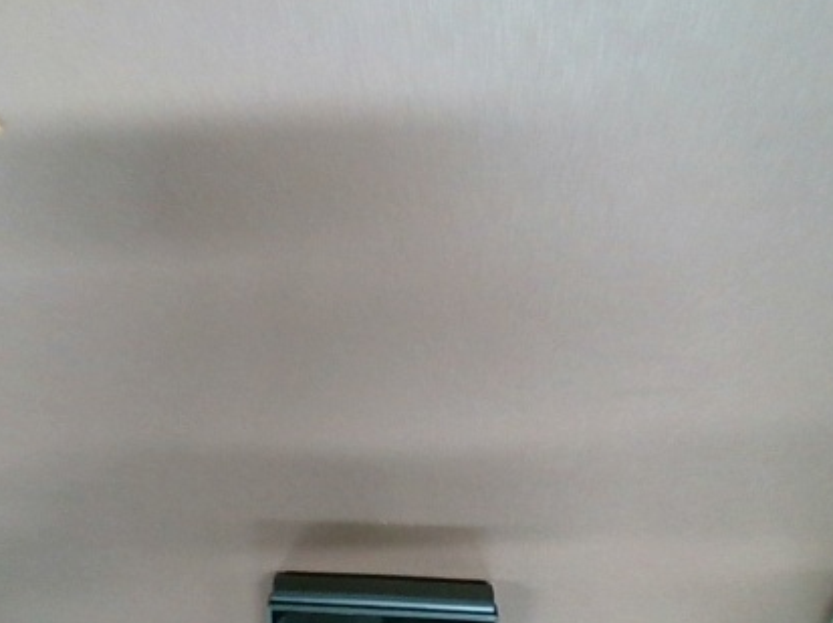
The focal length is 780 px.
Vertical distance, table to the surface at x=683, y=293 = 0.00 metres
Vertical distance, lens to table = 0.21 metres
